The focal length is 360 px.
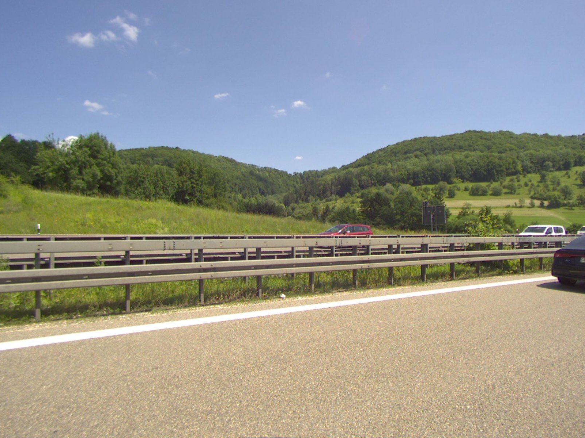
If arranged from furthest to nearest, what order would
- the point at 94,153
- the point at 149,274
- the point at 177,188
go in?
the point at 177,188
the point at 94,153
the point at 149,274

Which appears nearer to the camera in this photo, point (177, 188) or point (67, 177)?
point (67, 177)

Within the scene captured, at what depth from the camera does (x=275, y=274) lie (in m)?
8.92

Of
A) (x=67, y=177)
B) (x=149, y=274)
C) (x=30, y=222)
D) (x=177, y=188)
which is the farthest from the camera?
(x=177, y=188)

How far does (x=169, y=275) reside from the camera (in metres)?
6.26

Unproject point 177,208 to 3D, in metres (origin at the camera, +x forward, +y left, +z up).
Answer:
(31.56, 10.27, 0.88)

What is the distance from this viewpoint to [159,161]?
195 ft

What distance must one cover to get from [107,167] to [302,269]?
1932 inches

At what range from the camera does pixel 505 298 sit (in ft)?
24.3

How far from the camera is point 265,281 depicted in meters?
8.08

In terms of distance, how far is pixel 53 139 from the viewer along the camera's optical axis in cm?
4816

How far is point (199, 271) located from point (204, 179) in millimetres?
59145

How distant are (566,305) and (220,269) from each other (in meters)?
6.48

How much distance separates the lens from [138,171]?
5620 cm

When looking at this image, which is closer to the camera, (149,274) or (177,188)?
(149,274)

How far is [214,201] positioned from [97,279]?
63.8 meters

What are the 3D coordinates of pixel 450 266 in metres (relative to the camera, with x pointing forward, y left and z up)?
(11.29, -4.84, -1.43)

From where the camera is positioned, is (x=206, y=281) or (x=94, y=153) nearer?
(x=206, y=281)

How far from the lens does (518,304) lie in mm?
6932

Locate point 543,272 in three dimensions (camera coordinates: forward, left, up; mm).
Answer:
(9041, -6084, -1254)

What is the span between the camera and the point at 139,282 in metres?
6.67

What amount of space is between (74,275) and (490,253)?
11.6 meters

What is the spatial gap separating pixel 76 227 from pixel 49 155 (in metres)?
30.4
